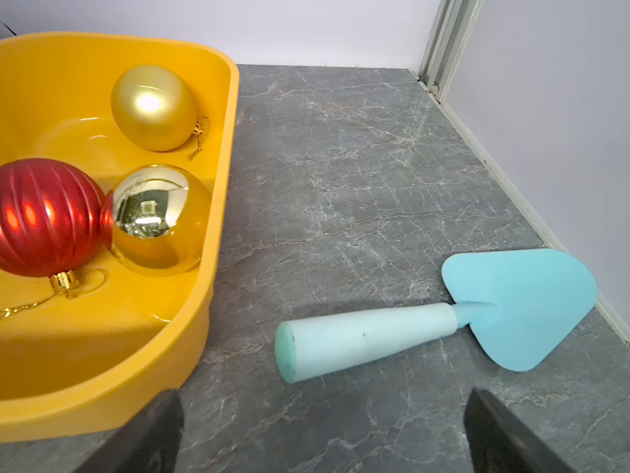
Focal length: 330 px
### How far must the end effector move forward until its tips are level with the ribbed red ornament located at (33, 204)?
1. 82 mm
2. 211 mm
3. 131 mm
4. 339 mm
1

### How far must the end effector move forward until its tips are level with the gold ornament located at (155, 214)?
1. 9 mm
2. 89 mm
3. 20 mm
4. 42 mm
2

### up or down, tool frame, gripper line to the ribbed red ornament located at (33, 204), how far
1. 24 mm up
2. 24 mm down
1

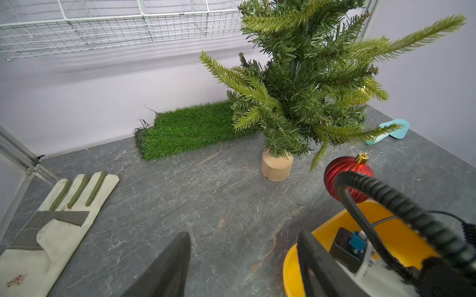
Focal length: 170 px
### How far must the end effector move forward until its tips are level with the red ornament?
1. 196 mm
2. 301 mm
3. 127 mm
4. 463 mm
3

